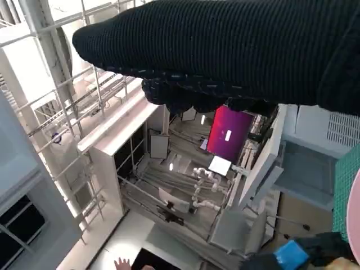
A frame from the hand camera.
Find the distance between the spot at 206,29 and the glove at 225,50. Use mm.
8 mm.
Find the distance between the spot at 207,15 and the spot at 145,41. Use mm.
19 mm.
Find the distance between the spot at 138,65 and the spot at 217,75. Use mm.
26 mm.
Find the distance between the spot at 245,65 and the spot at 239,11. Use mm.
14 mm.
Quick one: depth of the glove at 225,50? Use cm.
6.1 cm.
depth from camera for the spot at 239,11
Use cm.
5.9 cm.
